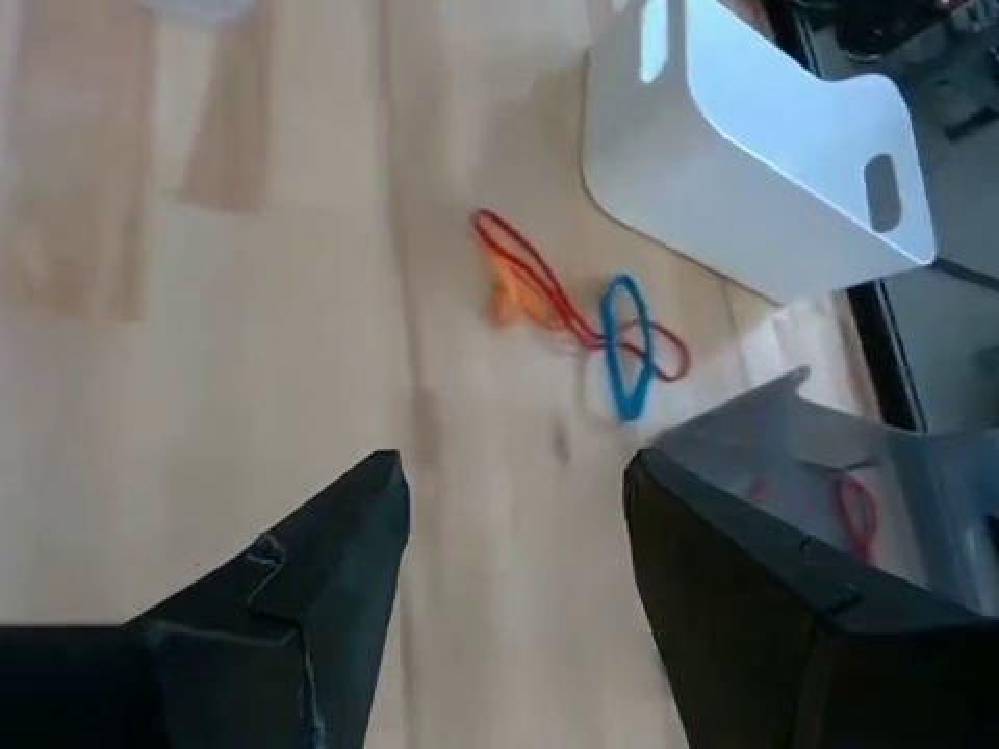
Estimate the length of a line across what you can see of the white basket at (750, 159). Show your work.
Physical size: about 21.3 cm
Opposite edges: (588, 79), (933, 235)
Size in the image = sqrt((933 - 588)^2 + (235 - 79)^2) = 379 px
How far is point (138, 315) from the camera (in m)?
0.22
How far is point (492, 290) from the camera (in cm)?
30.7
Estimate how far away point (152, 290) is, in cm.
22.9
